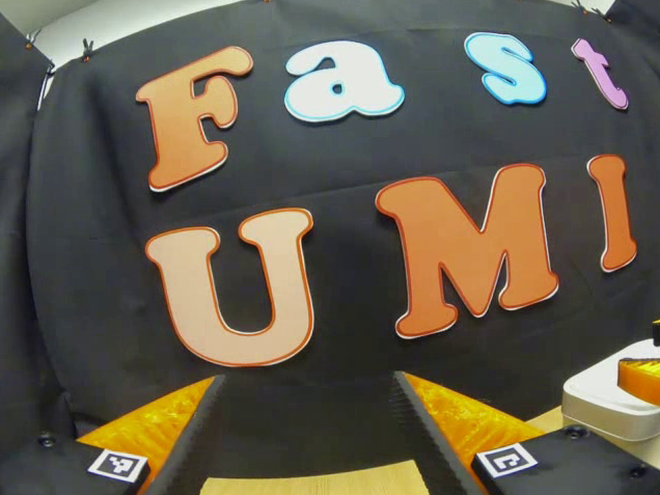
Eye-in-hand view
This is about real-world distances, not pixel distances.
point <251, 197> to point <259, 199> dist - 1.5 cm
direct distance point <413, 293>–point <79, 383> - 67.0 cm
point <207, 329> depth value - 50.0 cm
point <192, 79> z distance from camera - 58.0 cm
point <251, 197> depth estimate - 53.8 cm
